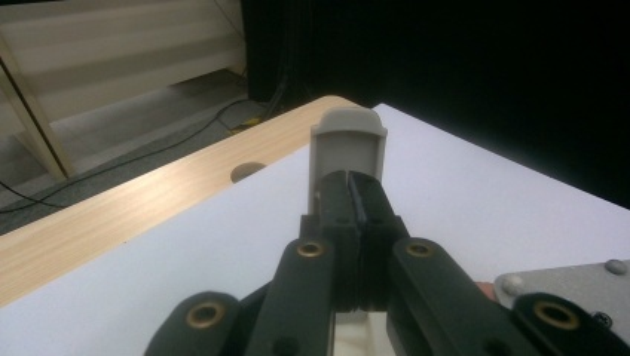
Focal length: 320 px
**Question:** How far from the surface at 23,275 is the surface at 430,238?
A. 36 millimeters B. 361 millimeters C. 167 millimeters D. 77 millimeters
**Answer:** B

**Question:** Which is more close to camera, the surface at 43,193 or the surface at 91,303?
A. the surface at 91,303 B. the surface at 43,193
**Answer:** A

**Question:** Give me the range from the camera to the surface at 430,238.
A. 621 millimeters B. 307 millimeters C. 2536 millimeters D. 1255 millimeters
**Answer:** B

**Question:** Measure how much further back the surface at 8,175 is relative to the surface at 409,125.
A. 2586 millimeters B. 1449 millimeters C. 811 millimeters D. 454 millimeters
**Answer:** C

